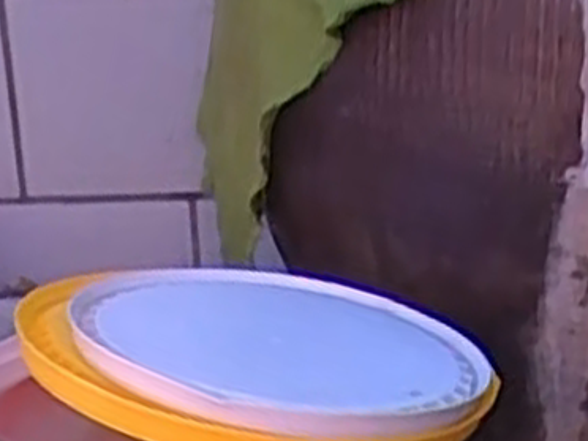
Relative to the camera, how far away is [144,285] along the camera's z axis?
81.8cm

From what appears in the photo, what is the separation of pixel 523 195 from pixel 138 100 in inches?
28.37

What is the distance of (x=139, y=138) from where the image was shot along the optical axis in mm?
1431

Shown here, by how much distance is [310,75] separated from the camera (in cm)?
83.3

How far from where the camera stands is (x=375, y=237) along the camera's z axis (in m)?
0.87

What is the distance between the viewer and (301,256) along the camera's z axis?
99.8cm

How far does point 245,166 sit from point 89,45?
20.40 inches

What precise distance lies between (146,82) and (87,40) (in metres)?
0.08

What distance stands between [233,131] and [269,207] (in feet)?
0.22

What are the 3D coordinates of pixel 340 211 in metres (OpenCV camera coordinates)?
(0.034, -0.007, 0.872)

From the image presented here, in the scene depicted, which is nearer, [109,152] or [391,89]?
[391,89]

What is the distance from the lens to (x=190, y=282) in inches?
32.83

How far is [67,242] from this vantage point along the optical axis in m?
1.50

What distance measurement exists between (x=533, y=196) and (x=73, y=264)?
0.86 m

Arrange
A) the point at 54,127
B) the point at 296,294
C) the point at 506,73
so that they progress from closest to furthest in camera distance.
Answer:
the point at 506,73 → the point at 296,294 → the point at 54,127

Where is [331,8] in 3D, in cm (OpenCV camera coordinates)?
(2.4, -13.9, 78.8)

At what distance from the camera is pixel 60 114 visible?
4.710 ft

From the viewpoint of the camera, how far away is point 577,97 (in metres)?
0.75

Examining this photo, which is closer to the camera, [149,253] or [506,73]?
[506,73]

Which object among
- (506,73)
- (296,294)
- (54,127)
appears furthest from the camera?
(54,127)

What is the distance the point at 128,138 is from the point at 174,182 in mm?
77

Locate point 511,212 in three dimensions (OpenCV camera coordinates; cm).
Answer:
(14.4, -0.5, 79.8)

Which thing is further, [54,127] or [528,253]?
[54,127]
